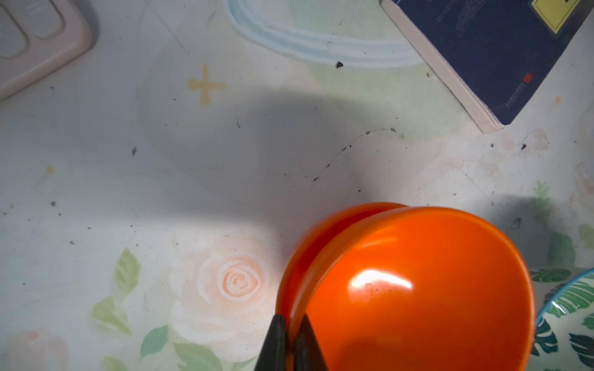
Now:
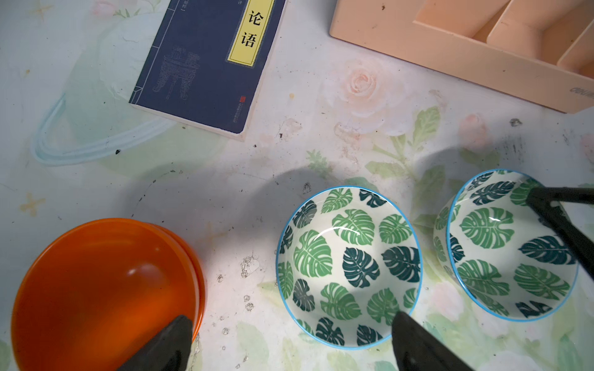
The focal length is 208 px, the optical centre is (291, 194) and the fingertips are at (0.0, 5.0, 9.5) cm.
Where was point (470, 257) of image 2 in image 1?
out of view
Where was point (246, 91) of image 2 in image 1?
[536, 68]
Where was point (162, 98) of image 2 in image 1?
[432, 16]
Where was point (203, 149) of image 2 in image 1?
[437, 119]
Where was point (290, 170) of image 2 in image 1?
[512, 194]
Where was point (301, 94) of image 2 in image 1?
[567, 104]
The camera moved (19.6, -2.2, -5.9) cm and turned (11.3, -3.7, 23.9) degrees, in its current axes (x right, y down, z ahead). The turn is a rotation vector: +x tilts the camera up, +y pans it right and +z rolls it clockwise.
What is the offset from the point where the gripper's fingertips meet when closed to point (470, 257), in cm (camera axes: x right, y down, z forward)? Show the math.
Match in image 1: out of view, so can't triangulate
Estimated depth ≈ 22.3 cm
Right of the camera ≈ 19.2 cm
Down from the camera ≈ 6.4 cm
Offset = (right, down, depth) - fingertips = (19.2, 6.4, 22.3) - (0.0, 5.0, 9.5) = (19.2, 1.4, 12.8) cm
Between the fingers? no
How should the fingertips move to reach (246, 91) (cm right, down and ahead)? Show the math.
Match in image 1: (536, 68)
Lens distortion: small
Without the rotation = (536, 68) rotated by (-11.3, 3.7, -23.9) degrees = (472, 30)
Disparity in x = 472 - 246 = 226 px
Pixels from centre = 472 - 291 = 181 px
Depth = (focal length · move right - pixels from centre · move ahead) / disparity = (208 · 19.6 - 181 · (-5.9)) / 226 = (4076.8 - (-1067.9)) / 226 = 5144.7 / 226 = 22.8 cm
Right of the camera ≈ -5.0 cm
Down from the camera ≈ -10.6 cm
Offset = (right, down, depth) - fingertips = (-5.0, -10.6, 22.8) - (0.0, 5.0, 9.5) = (-5.0, -15.6, 13.3) cm
Between the fingers? no
